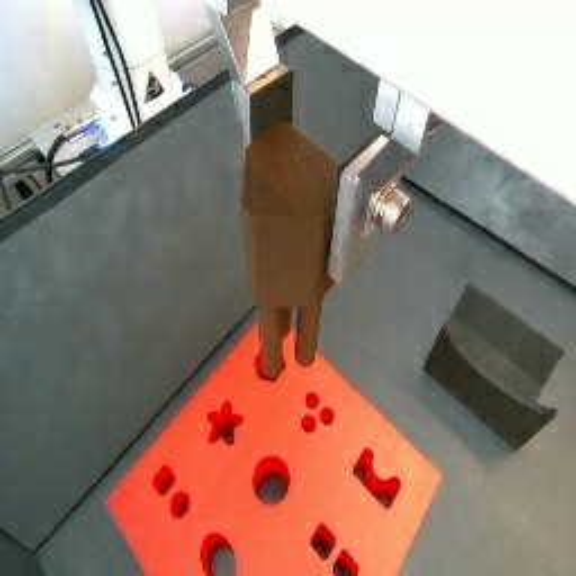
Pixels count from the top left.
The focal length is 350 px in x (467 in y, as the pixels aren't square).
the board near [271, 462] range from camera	14.2 in
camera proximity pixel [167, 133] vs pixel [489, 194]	pixel [167, 133]
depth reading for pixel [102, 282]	15.3 in
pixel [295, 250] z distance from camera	5.1 in
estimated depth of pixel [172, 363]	17.0 in
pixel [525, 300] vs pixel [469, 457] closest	pixel [469, 457]
